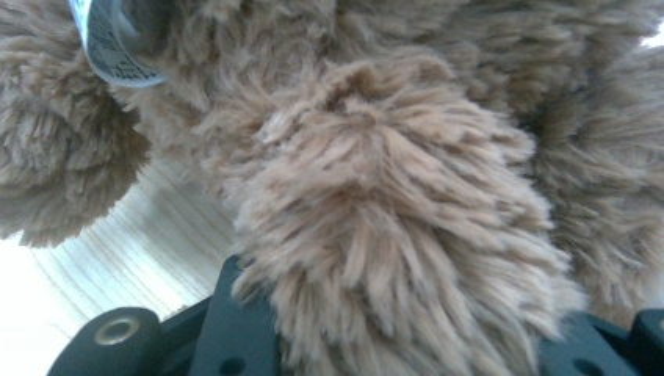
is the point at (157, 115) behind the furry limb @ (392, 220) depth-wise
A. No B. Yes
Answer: B.
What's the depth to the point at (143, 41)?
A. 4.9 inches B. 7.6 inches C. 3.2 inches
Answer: C.
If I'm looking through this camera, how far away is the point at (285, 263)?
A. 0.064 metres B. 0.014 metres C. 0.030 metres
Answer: A.
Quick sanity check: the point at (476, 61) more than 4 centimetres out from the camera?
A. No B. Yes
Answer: B.
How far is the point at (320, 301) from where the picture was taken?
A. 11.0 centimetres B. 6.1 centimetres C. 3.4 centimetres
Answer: B.
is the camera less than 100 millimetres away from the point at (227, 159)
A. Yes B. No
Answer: A.
